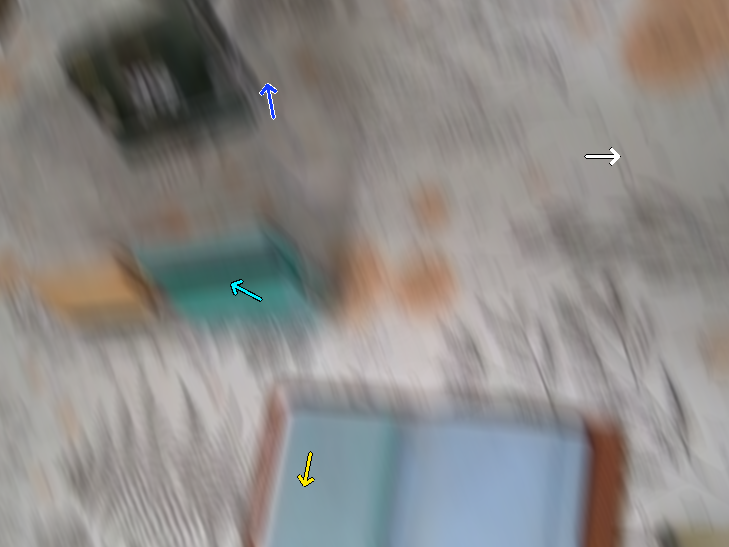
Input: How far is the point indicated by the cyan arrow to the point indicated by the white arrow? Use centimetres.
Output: 17.8 cm.
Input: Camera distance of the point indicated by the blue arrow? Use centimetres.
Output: 30.1 cm.
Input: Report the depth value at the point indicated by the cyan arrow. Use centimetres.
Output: 32.8 cm.
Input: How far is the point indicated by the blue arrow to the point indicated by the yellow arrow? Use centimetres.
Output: 17.5 cm.
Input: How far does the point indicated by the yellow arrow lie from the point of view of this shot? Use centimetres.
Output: 29.8 cm.
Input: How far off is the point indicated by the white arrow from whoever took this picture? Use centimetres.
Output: 28.6 cm.
